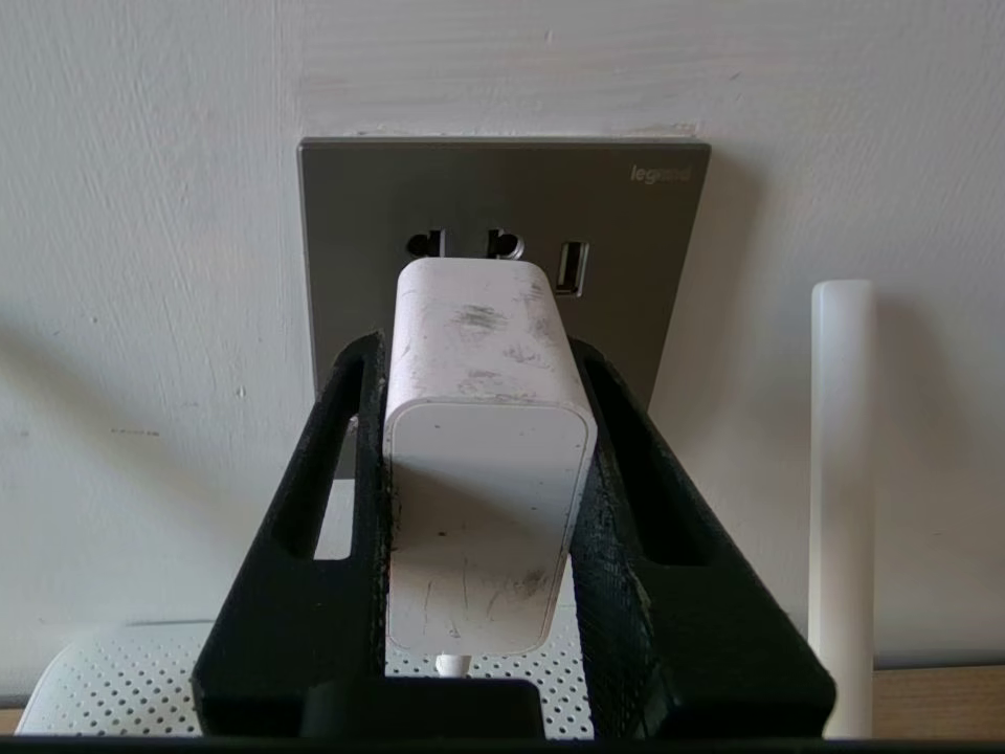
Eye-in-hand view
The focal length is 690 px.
Operator: Width of the adapter near (485, 418) greater than 41 mm?
A. No B. Yes
Robot: A
Operator: Give an estimate of the overall length of the adapter near (485, 418).
A. 117 mm B. 70 mm
Robot: B
Operator: Please compare the socket near (630, 209) and the adapter near (485, 418) and say which is nearer to the camera.
A. the adapter B. the socket
Robot: A
Operator: What's the distance between the socket near (630, 209) and the adapter near (485, 418)?
A. 84 mm B. 40 mm C. 175 mm
Robot: A
